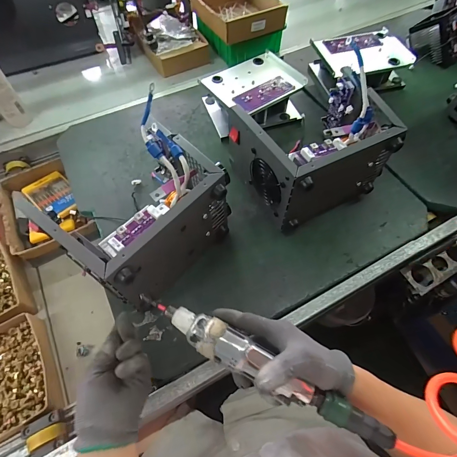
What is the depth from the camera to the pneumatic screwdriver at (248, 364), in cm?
31.7
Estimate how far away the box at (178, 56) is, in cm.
80.9
